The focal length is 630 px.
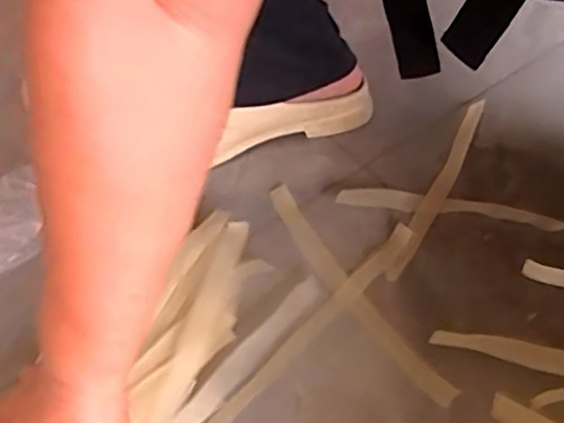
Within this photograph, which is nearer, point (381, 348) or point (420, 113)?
point (381, 348)

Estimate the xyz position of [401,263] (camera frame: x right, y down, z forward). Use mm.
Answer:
(102, 43, 520)

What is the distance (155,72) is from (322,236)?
0.283 meters

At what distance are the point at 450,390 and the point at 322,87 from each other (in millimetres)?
309

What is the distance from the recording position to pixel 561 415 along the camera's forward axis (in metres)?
0.403

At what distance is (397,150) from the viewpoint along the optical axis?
624mm

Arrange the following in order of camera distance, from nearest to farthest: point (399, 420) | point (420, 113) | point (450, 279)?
point (399, 420)
point (450, 279)
point (420, 113)

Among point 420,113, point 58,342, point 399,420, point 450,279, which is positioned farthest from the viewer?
point 420,113

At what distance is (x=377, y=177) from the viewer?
1.979 feet

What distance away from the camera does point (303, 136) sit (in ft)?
2.096

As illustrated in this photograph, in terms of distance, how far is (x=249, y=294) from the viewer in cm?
52.5

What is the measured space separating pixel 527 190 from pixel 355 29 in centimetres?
33.8

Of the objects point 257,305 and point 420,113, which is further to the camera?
point 420,113

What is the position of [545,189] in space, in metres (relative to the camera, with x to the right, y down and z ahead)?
(0.245, -0.021, 0.550)

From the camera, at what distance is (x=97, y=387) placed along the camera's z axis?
1.232 feet

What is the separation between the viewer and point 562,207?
0.532 m

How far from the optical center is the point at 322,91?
60.9cm

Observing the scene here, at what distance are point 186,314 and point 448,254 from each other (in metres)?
0.214

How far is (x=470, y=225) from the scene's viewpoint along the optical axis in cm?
54.0

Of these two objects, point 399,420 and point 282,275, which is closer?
point 399,420

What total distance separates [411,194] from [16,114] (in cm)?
43.6

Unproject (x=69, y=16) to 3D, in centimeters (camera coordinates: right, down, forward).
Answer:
(-8.5, -8.2, 29.0)

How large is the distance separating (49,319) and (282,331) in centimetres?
18.8
